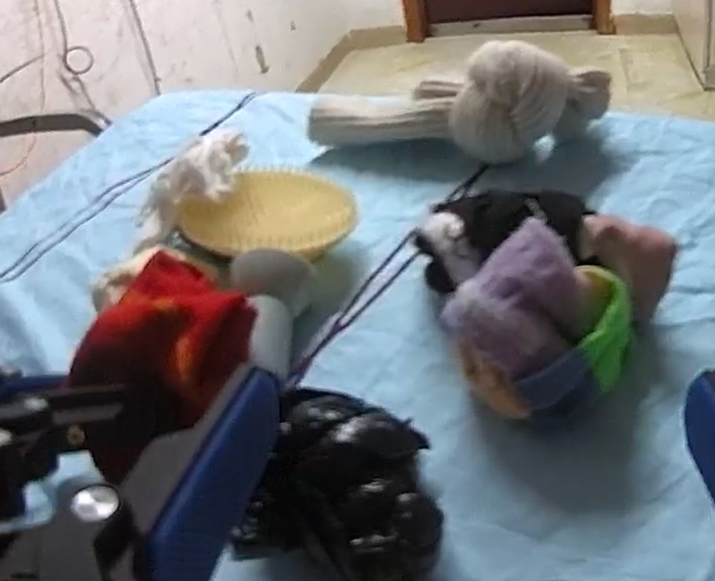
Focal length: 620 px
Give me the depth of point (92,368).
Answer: around 7.0 inches
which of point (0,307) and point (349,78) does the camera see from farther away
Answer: point (349,78)
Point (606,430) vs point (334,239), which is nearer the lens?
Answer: point (606,430)
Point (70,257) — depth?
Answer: around 12.6 inches
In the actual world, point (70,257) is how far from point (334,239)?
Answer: around 6.7 inches
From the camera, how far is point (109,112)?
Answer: around 51.8 inches
